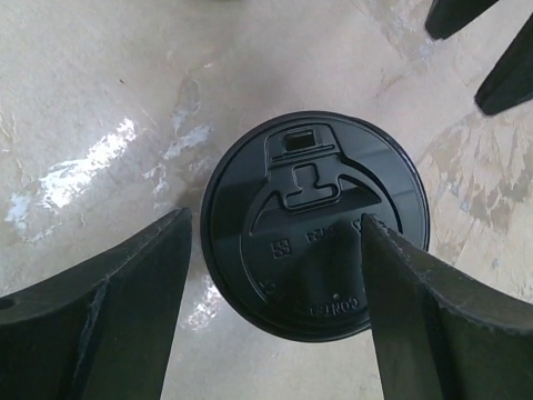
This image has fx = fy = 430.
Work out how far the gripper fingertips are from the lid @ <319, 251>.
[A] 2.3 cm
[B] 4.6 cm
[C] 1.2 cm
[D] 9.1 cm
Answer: A
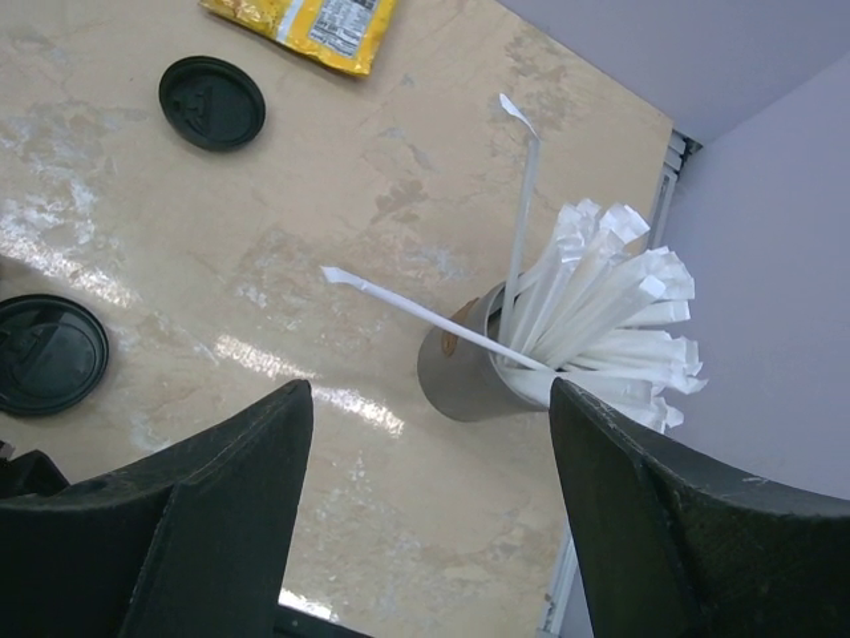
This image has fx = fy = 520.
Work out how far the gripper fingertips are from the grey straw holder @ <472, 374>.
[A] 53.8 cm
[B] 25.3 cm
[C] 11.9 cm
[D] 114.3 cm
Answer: B
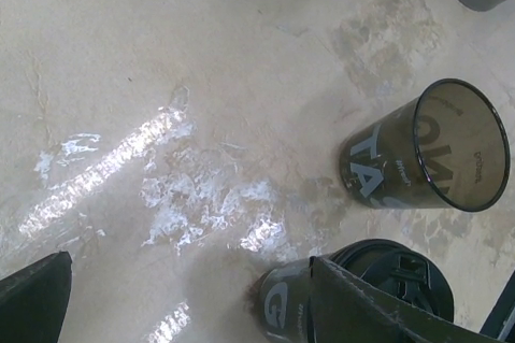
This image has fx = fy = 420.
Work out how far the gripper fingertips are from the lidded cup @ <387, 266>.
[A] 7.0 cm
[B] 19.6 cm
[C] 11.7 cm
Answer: C
